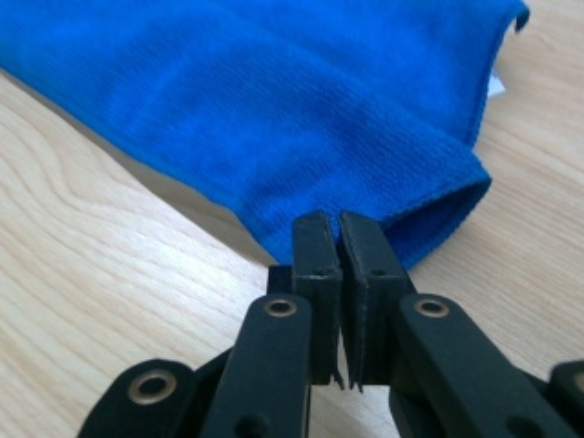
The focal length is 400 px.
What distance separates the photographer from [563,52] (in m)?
0.187

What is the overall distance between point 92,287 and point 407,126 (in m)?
0.118

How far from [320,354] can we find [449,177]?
0.213 feet

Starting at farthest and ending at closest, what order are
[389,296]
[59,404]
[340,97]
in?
1. [340,97]
2. [59,404]
3. [389,296]

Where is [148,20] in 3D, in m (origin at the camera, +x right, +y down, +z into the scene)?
(-0.066, -0.092, 0.183)

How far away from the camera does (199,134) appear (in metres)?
0.161

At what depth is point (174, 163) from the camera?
0.510 feet

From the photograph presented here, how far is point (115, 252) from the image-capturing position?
0.463 feet

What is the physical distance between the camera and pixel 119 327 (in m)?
0.128

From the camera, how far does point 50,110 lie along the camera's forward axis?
17.9cm

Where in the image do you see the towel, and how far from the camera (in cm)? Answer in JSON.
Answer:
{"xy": [276, 90], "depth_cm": 16.1}

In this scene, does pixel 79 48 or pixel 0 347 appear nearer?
pixel 0 347

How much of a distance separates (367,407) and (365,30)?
6.53 inches

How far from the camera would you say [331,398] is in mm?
114

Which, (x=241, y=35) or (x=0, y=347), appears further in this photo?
(x=241, y=35)

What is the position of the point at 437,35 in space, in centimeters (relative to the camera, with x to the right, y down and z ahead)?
(6.7, -8.5, 18.2)

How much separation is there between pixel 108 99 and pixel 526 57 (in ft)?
0.632

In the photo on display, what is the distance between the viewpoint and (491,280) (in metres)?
0.130
